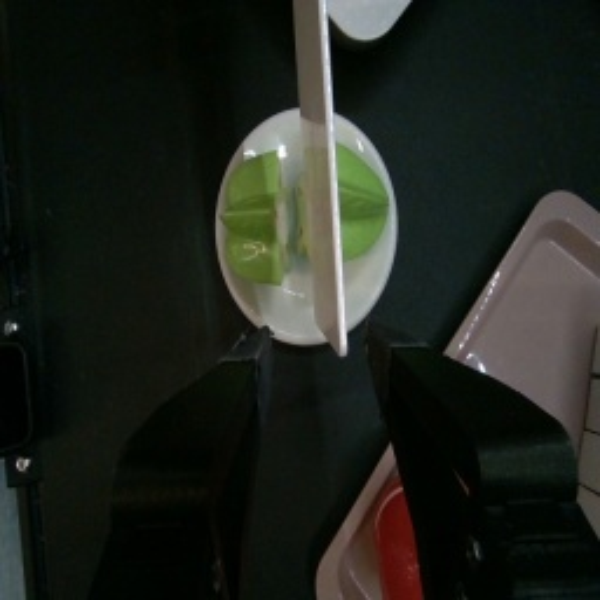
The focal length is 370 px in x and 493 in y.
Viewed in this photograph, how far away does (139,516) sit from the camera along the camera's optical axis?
71 mm

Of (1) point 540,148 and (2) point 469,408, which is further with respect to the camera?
(1) point 540,148

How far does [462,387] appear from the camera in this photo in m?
0.090

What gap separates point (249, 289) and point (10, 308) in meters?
0.136

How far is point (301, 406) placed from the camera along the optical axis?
201 mm

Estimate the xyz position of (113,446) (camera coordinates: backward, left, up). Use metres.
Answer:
(-0.200, 0.103, -0.061)

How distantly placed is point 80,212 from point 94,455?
0.104 m

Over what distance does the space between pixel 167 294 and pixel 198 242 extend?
0.028 meters

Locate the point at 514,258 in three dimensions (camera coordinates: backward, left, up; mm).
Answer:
(-198, -115, 16)

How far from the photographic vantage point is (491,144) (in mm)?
212

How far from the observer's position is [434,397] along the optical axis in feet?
0.289

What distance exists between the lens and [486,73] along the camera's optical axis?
0.215 m

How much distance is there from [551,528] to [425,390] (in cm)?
3.2

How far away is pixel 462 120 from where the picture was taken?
0.213 m

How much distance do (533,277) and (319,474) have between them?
144 mm

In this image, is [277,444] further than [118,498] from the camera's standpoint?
Yes

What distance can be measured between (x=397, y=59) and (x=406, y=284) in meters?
0.102

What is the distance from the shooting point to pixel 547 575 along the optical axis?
0.064m

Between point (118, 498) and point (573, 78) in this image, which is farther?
point (573, 78)

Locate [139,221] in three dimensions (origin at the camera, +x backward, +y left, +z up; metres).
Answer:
(-0.212, 0.094, 0.033)

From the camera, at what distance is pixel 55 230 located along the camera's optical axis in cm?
21.1
